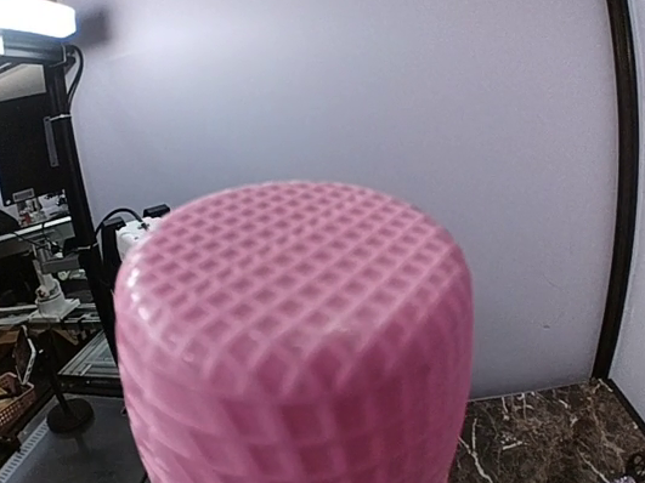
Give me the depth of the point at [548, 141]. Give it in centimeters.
62.1 cm.
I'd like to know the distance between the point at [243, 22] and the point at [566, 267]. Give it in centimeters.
70.7 cm.
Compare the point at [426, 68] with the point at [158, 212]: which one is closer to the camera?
The point at [158, 212].
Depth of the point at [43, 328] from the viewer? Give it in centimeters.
116.0 cm.
